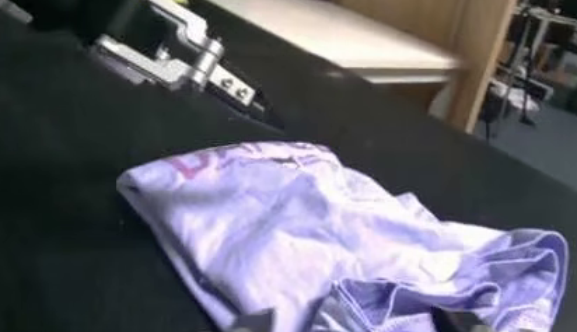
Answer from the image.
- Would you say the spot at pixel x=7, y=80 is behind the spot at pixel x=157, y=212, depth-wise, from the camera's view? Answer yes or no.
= yes
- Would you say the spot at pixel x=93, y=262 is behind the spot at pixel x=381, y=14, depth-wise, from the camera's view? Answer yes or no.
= no
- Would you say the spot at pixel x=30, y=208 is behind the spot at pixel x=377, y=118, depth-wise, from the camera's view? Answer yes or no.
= no
